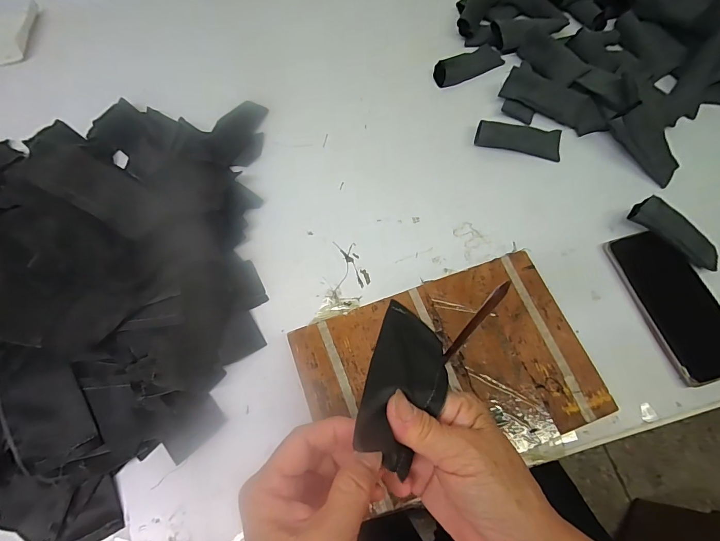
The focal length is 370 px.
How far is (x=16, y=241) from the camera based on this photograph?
1.087ft

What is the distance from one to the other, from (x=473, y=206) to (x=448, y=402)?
28.4 centimetres

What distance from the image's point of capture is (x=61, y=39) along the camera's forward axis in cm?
56.7

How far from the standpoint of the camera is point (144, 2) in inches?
23.33

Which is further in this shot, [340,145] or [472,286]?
[340,145]

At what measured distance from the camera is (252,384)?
36.7cm

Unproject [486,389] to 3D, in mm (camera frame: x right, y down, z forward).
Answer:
(120, 114, 355)

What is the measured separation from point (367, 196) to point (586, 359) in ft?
0.961

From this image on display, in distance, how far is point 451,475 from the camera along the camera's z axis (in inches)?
8.04

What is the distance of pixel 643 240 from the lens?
0.406 m

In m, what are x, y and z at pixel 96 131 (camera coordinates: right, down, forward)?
(-0.354, -0.186, 0.498)

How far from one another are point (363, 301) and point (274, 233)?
0.132 metres

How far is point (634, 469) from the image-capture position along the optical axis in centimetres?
100.1

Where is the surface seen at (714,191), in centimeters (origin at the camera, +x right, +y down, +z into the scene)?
(44.2, -9.9, 46.3)

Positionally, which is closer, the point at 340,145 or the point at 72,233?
the point at 72,233

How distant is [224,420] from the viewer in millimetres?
358

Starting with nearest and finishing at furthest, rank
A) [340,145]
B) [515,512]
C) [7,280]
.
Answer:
[515,512]
[7,280]
[340,145]

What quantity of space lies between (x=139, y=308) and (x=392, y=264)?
254 mm

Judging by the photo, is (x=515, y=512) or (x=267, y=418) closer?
(x=515, y=512)

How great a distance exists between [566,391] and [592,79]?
0.400 metres

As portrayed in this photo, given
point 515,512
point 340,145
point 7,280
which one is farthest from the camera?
point 340,145

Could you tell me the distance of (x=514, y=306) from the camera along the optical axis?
0.387 meters

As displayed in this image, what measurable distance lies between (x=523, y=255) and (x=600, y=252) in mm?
91
